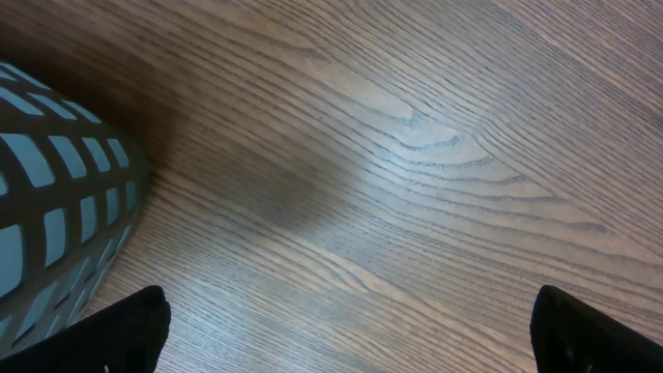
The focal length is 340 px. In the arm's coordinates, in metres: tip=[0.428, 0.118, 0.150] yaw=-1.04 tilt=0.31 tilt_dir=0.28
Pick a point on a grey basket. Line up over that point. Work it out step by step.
Grey basket: pixel (73, 164)
Where the gripper would land: (315, 200)
Error right in the image: about -0.102 m
Error up in the image: about 0.036 m
Image right, in the arm's axes = (cos(yaw), sin(yaw)) = (cos(-1.04), sin(-1.04)) = (0.506, -0.862)
Image up, in the arm's axes = (-sin(yaw), cos(yaw)) = (0.862, 0.506)
Move = error right * image right + error up * image up = -0.102 * (0.506, -0.862) + 0.036 * (0.862, 0.506) = (-0.021, 0.106) m
New position = tip + move = (0.428, 0.118) + (-0.021, 0.106) = (0.407, 0.224) m
Length of the move = sqrt((-0.021)^2 + 0.106^2) = 0.108 m
Lined up already (within 0.02 m)? 0.108 >= 0.02, so no
